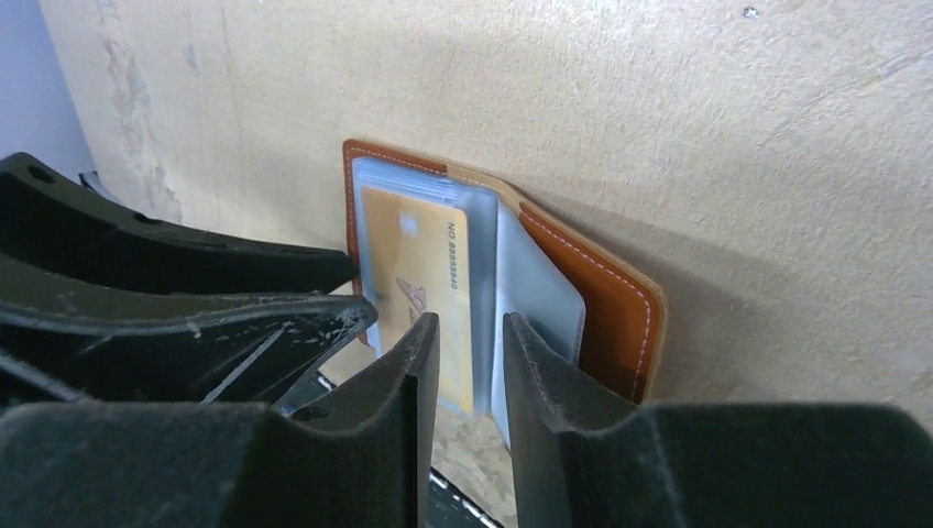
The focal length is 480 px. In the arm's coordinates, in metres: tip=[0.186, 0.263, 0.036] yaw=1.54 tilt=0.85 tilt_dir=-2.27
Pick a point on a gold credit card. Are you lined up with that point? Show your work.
Gold credit card: pixel (416, 228)
Spot straight below the gripper: (503, 302)
Error right in the image ≈ -0.034 m
Error up in the image ≈ 0.020 m
Image right, in the arm's axes = (cos(yaw), sin(yaw)) = (cos(1.54), sin(1.54)) = (0.031, 1.000)
Image up, in the arm's axes = (-sin(yaw), cos(yaw)) = (-1.000, 0.031)
Move = error right × image right + error up × image up = -0.034 × (0.031, 1.000) + 0.020 × (-1.000, 0.031) = (-0.021, -0.033) m
Goal = tip + move = (0.186, 0.263) + (-0.021, -0.033) = (0.165, 0.230) m
Length of the move = √((-0.021)² + (-0.033)²) = 0.039 m
Lined up (within 0.02 m)? 0.039 ≥ 0.02, so no
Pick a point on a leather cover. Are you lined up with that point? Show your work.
Leather cover: pixel (626, 301)
Spot straight below the gripper: (503, 302)
Error right in the image ≈ 0.043 m
Error up in the image ≈ 0.014 m
Image right, in the arm's axes = (cos(yaw), sin(yaw)) = (cos(1.54), sin(1.54)) = (0.031, 1.000)
Image up, in the arm's axes = (-sin(yaw), cos(yaw)) = (-1.000, 0.031)
Move = error right × image right + error up × image up = 0.043 × (0.031, 1.000) + 0.014 × (-1.000, 0.031) = (-0.013, 0.043) m
Goal = tip + move = (0.186, 0.263) + (-0.013, 0.043) = (0.173, 0.306) m
Length of the move = √((-0.013)² + 0.043²) = 0.045 m
Lined up (within 0.02 m)? 0.045 ≥ 0.02, so no
